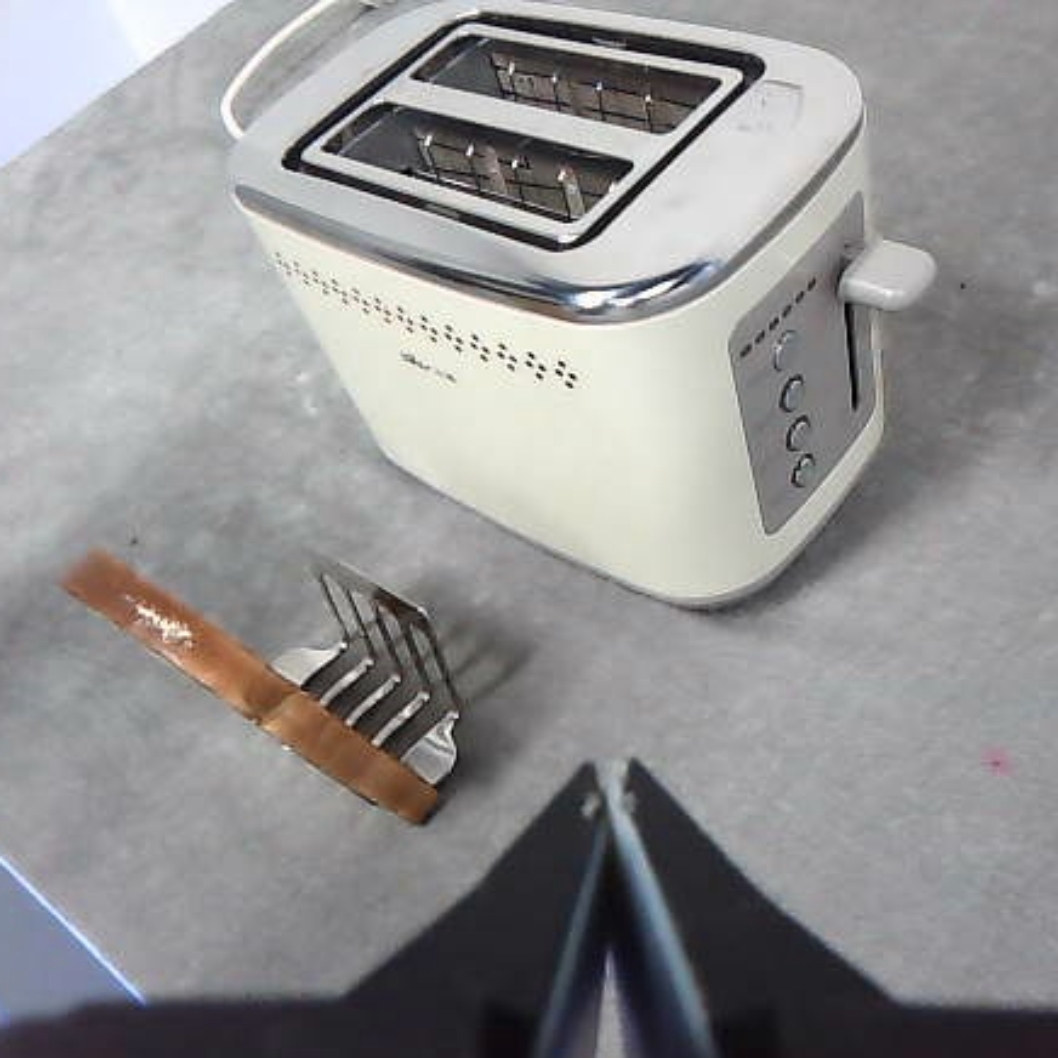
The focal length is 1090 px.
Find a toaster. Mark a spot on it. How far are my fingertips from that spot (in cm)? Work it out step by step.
Where the fingertips would meet: pixel (620, 841), depth ≈ 12.3 cm
Toaster: pixel (583, 260), depth ≈ 35.1 cm
Ahead = object depth - fingertip depth = 35.1 - 12.3 = 22.8 cm
Right of the fingertips ≈ -1.0 cm
Down from the fingertips ≈ -13.2 cm
Distance = √(ahead² + right² + down²) = √(22.8² + (-1.0)² + (-13.2)²) = 26.4 cm
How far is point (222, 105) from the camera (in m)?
0.883
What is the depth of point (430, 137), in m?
0.444
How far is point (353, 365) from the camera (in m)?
0.492
